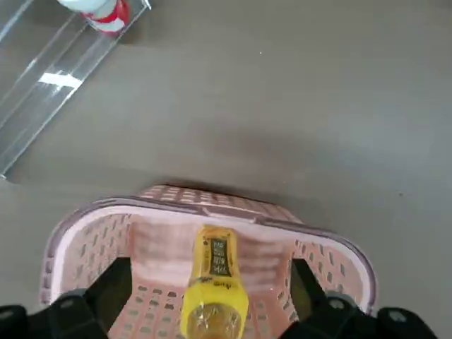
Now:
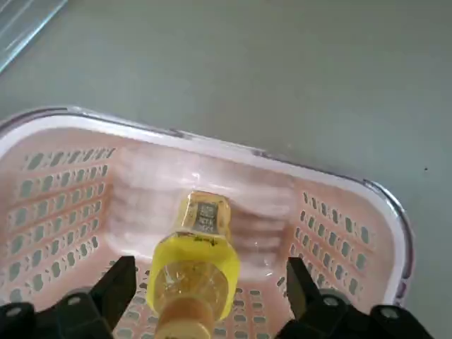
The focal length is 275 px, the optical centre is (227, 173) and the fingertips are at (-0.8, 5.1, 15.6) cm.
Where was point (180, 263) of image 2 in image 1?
[205, 306]
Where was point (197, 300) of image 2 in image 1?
[220, 336]
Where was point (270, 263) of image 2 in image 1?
[272, 279]
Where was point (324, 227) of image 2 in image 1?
[314, 255]
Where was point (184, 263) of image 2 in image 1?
[208, 306]
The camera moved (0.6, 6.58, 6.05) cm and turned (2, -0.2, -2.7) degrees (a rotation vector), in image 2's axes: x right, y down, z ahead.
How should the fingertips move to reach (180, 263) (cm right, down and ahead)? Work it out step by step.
Match in image 1: (205, 306)
Lens distortion: small
Without the rotation = (205, 306) rotated by (-2, 0.2, 2.7) degrees = (199, 317)
Disparity in y = 317 − 263 = 54 px
Pixels from centre = 317 − 173 = 144 px
Depth = (focal length × move down − pixels from centre × move ahead) / disparity = (275 × 6.58 − 144 × 6.05) / 54 = (1809.5 − 871.2) / 54 = 938.3 / 54 = 17.4 cm
Right of the camera = (x − centre x) × depth / focal length = (180 − 227) × 17.4 / 275 = -3.0 cm
Down from the camera = (y − centre y) × depth / focal length = (263 − 173) × 17.4 / 275 = 5.7 cm
Offset = (right, down, depth) − fingertips = (-3.0, 5.7, 17.4) − (-0.8, 5.1, 15.6) = (-2.2, 0.6, 1.8) cm
Would the fingertips close on that exact spot? no
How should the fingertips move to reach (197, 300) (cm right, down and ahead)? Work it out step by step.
Match in image 1: (220, 336)
Lens distortion: small
Without the rotation = (220, 336) rotated by (-2, 0.2, 2.7) degrees = (213, 349)
Disparity in y = 349 − 300 = 49 px
Pixels from centre = 349 − 173 = 176 px
Depth = (focal length × move down − pixels from centre × move ahead) / disparity = (275 × 6.58 − 176 × 6.05) / 49 = (1809.5 − 1064.8) / 49 = 744.7 / 49 = 15.2 cm
Right of the camera = (x − centre x) × depth / focal length = (197 − 227) × 15.2 / 275 = -1.7 cm
Down from the camera = (y − centre y) × depth / focal length = (300 − 173) × 15.2 / 275 = 7.0 cm
Offset = (right, down, depth) − fingertips = (-1.7, 7.0, 15.2) − (-0.8, 5.1, 15.6) = (-0.9, 1.9, -0.4) cm
Would the fingertips close on that exact spot? no
